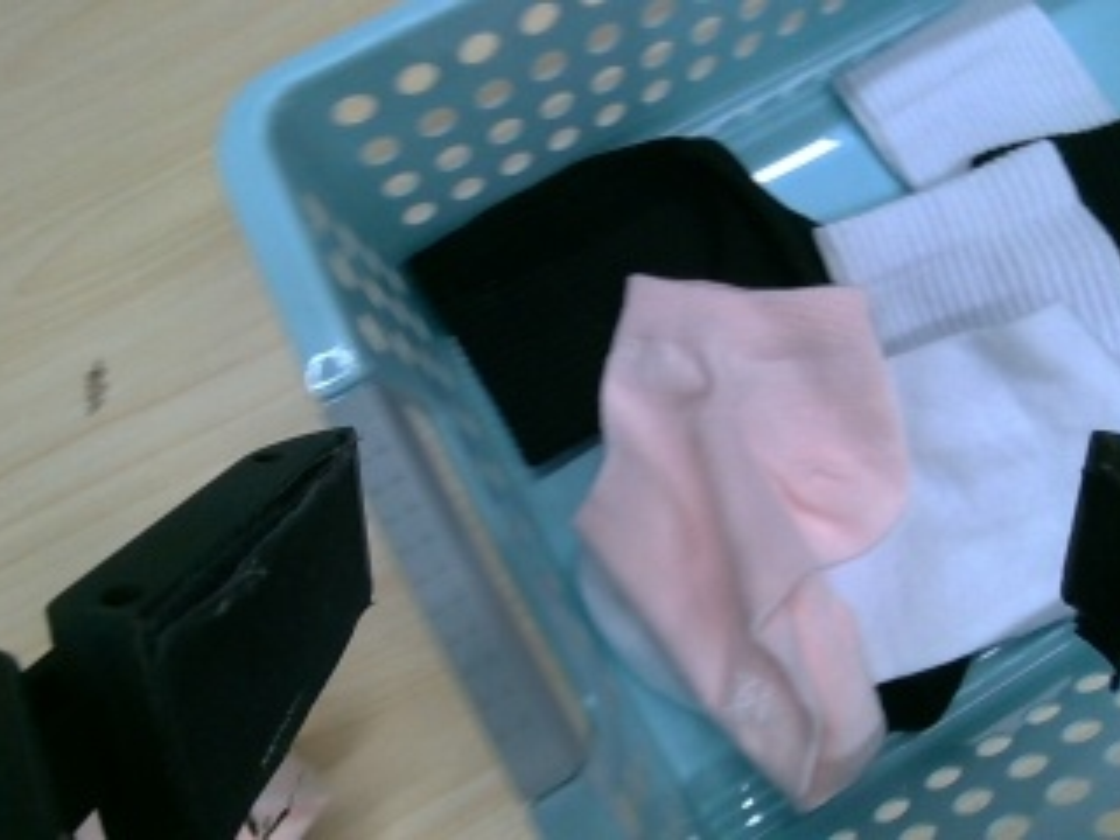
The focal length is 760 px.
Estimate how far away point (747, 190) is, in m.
0.210
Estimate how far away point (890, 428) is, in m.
0.201
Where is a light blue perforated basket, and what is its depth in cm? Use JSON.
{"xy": [407, 124], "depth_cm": 17.5}
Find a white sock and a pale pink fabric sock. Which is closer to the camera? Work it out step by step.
White sock: pixel (978, 85), depth ≈ 23.2 cm
Pale pink fabric sock: pixel (747, 491), depth ≈ 19.3 cm
Depths: 19.3 < 23.2
Answer: pale pink fabric sock
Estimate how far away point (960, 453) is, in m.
0.197
